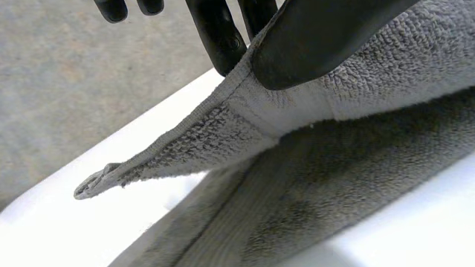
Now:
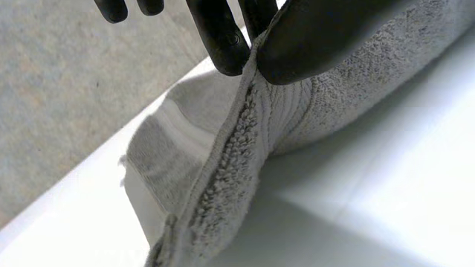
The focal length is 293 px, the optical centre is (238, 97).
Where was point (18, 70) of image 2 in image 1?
[62, 47]
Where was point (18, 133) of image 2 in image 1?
[56, 104]
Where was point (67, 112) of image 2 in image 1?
[100, 90]
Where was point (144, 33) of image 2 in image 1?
[178, 24]
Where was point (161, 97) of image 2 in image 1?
[187, 87]
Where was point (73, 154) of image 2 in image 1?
[102, 129]
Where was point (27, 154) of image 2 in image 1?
[62, 123]
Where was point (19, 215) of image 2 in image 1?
[51, 176]
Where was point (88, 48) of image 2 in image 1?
[126, 34]
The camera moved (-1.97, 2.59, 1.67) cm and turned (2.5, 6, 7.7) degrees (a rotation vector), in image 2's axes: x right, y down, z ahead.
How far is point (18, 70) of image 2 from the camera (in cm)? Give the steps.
In image 1: (62, 47)
Lens distortion: small
Without the rotation = (62, 47) rotated by (-2.5, -6, -7.7) degrees = (14, 85)
Parallax in y = 85 - 70 = 15 px
Pixels from centre = 85 - 97 = -12 px
Depth = (focal length * move down - pixels from centre * move ahead) / parallax = (293 * 2.59 - (-12) * 1.67) / 15 = (758.87 - (-20.04)) / 15 = 778.91 / 15 = 51.9 cm
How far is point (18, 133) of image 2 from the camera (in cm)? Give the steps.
In image 1: (56, 104)
Lens distortion: small
Without the rotation = (56, 104) rotated by (-2.5, -6, -7.7) degrees = (13, 146)
Parallax in y = 146 - 133 = 13 px
Pixels from centre = 146 - 97 = 49 px
Depth = (focal length * move down - pixels from centre * move ahead) / parallax = (293 * 2.59 - 49 * 1.67) / 13 = (758.87 - 81.83) / 13 = 677.04 / 13 = 52.1 cm
